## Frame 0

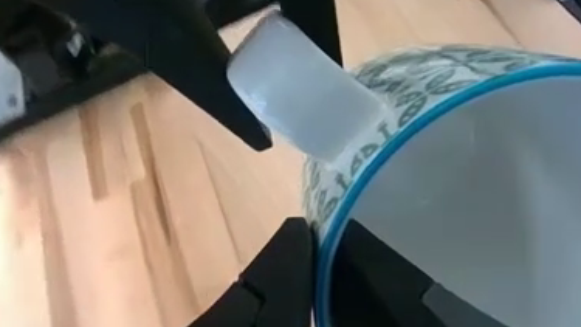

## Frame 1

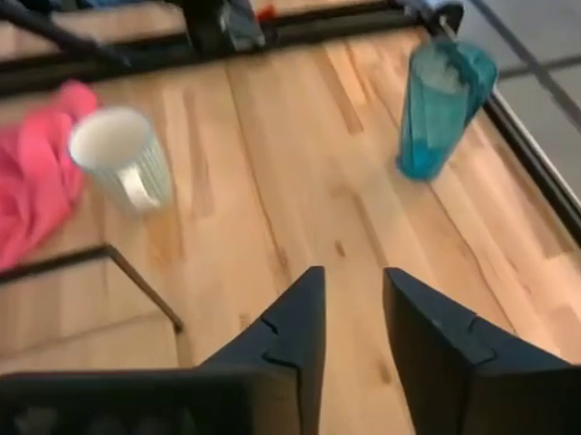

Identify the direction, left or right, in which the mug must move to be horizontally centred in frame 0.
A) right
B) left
B
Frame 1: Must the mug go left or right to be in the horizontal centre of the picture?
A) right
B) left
A
